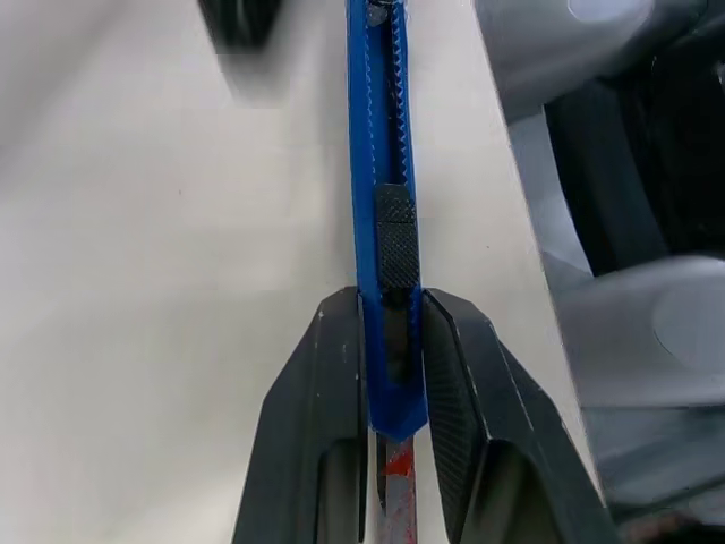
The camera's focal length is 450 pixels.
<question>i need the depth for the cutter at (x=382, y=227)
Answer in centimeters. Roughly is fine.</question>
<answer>10 cm</answer>
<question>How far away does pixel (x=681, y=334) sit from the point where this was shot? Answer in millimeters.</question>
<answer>266 mm</answer>
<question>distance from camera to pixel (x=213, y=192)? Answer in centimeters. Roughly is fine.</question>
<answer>11 cm</answer>
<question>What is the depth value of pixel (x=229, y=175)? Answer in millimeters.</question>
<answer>115 mm</answer>
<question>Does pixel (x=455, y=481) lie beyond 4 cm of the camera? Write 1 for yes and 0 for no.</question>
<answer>1</answer>
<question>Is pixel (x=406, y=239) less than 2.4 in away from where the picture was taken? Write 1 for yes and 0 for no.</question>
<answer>0</answer>
